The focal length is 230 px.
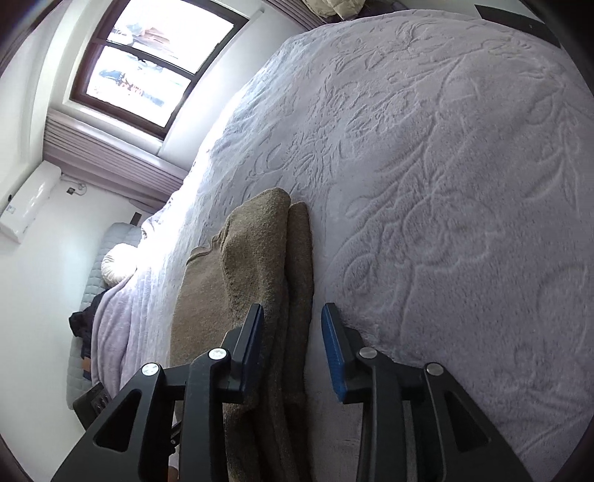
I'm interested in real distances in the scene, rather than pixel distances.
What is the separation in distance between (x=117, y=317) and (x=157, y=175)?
53.63 inches

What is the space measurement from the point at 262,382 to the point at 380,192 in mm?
134

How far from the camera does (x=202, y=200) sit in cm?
60.4

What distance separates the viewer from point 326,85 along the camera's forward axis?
241mm

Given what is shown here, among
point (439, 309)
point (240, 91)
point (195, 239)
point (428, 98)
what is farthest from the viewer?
point (240, 91)

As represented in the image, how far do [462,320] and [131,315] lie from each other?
1.396 m

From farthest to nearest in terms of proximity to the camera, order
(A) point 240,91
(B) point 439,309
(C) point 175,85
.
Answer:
(C) point 175,85 → (A) point 240,91 → (B) point 439,309

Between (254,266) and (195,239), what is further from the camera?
(195,239)

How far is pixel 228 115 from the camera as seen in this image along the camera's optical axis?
1.008 m

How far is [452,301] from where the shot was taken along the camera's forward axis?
74 millimetres

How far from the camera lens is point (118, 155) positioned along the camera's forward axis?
1490mm

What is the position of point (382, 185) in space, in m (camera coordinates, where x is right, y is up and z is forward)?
(0.059, 0.044, 0.135)

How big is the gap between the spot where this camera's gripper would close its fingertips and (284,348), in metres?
0.022

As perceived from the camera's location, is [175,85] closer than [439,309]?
No

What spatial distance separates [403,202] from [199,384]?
5.09 inches

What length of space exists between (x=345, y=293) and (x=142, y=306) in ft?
4.060

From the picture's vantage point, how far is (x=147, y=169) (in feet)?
5.536

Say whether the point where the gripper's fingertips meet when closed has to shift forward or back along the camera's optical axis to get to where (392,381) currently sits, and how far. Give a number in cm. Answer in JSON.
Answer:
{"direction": "back", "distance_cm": 6.9}

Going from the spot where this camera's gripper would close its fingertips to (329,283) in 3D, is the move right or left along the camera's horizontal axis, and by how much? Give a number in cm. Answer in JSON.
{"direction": "right", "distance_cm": 2.4}

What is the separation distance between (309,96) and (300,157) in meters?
0.131

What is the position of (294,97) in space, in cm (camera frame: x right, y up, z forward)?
(0.7, 27.1, 33.1)

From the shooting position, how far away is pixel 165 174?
1.771 m

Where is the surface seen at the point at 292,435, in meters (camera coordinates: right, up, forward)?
(0.001, -0.112, 0.107)

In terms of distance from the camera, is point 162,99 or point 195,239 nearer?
point 195,239

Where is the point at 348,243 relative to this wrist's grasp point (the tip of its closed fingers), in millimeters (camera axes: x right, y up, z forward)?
(36, 43, 14)

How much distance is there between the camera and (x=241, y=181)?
0.357 metres

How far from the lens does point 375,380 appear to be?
0.204 feet
